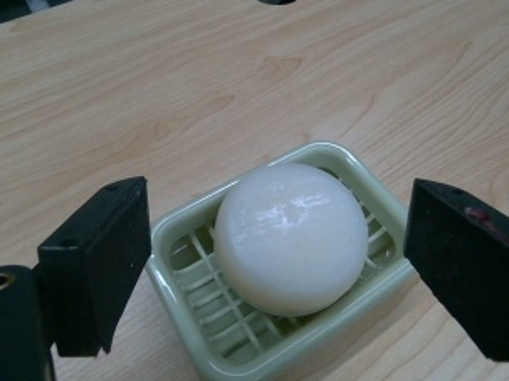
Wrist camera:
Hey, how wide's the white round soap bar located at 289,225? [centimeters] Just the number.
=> 6.3
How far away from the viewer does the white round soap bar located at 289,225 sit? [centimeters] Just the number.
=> 14.9
